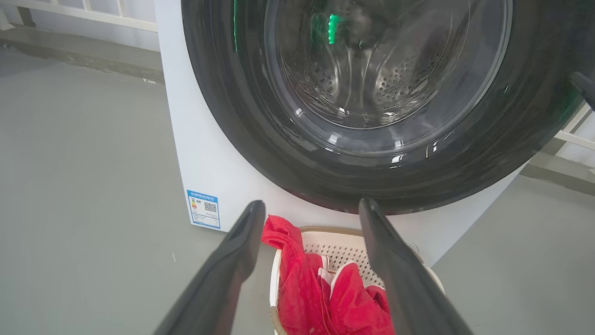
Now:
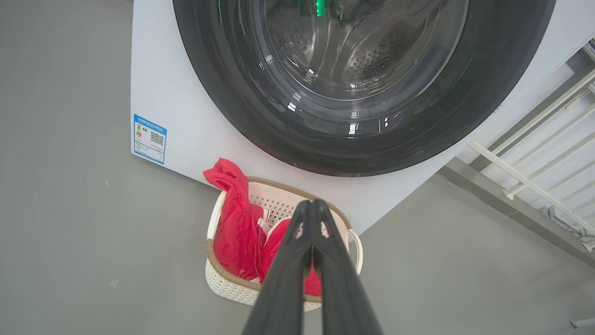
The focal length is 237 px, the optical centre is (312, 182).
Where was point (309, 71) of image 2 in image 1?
[340, 110]
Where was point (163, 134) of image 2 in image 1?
[215, 202]
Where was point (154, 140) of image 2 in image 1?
[208, 209]
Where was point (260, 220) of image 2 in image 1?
[320, 271]
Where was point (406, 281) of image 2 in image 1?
[502, 306]
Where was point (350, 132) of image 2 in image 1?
[397, 159]
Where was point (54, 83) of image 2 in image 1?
[119, 175]
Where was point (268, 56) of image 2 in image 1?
[298, 110]
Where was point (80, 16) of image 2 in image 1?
[132, 111]
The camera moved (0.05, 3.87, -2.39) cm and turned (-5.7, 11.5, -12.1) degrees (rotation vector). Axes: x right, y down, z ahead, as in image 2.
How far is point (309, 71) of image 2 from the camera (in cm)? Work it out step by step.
Match in image 1: (340, 110)
Lens distortion: small
With the camera's turn undone = (340, 110) rotated by (5.7, -11.5, 12.1) degrees = (310, 87)
Shift in y = 87 − 71 = 16 px
Pixels from centre = 87 − 182 = -95 px
Depth = (focal length × move down − pixels from centre × move ahead) ÷ shift = (237 × 3.87 − (-95) × (-2.39)) ÷ 16 = (917.19 − 227.05) ÷ 16 = 690.14 ÷ 16 = 43.1 cm
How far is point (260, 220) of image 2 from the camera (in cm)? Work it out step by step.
Match in image 1: (320, 271)
Lens distortion: small
With the camera's turn undone = (320, 271) rotated by (5.7, -11.5, 12.1) degrees = (257, 241)
Shift in y = 241 − 220 = 21 px
Pixels from centre = 241 − 182 = 59 px
Depth = (focal length × move down − pixels from centre × move ahead) ÷ shift = (237 × 3.87 − 59 × (-2.39)) ÷ 21 = (917.19 − (-141.01)) ÷ 21 = 1058.2 ÷ 21 = 50.4 cm
